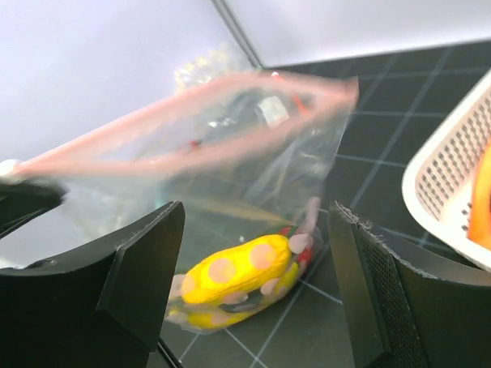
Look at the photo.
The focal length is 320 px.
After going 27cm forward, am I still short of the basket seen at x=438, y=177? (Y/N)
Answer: N
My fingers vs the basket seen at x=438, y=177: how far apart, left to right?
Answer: right 20.2cm
